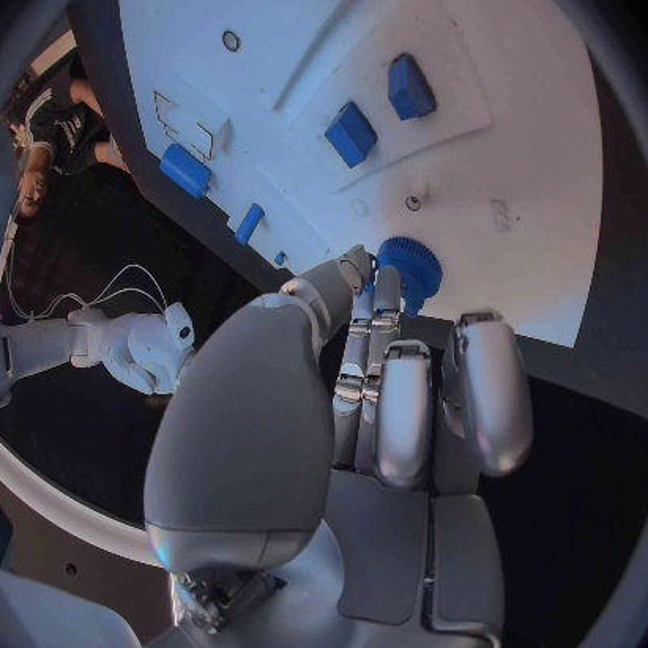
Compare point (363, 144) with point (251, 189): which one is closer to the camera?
Between point (363, 144) and point (251, 189), the one that comes first in depth is point (363, 144).

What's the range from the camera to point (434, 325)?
From the look of it, point (434, 325) is 24.7 cm from the camera.

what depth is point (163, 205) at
Point (163, 205) is at a depth of 46.1 cm.

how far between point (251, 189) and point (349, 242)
The straight-line distance between point (251, 189) and point (349, 242) is 11.7 cm.

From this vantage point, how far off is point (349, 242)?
The distance between the lens and point (349, 242) is 21.1 cm.

